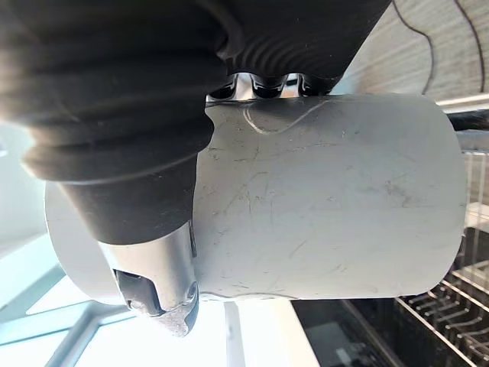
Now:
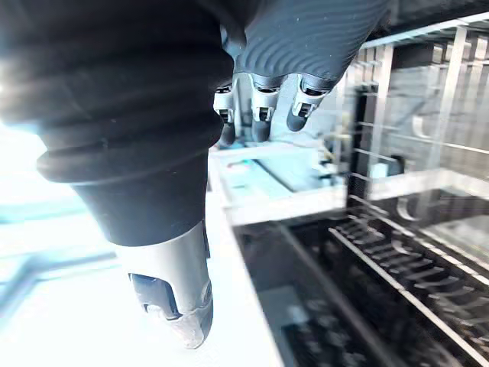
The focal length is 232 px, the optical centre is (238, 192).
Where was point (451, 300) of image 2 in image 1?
[473, 337]
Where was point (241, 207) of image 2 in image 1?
hidden
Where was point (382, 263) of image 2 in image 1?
[416, 307]
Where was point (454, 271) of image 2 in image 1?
[477, 313]
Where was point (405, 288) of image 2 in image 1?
[436, 329]
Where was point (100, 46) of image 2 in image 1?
on the gripper
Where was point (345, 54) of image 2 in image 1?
on the gripper
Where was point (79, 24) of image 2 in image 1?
on the gripper
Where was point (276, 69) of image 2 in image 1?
on the gripper
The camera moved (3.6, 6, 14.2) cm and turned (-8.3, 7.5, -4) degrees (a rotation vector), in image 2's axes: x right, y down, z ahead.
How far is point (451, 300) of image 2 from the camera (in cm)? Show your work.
Match in image 1: (473, 337)
Lens distortion: too large to triangulate
Depth by eye ≈ 29.3 cm
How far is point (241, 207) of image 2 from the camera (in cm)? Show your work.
Match in image 1: hidden, so can't triangulate
Depth by eye ≈ 55.2 cm
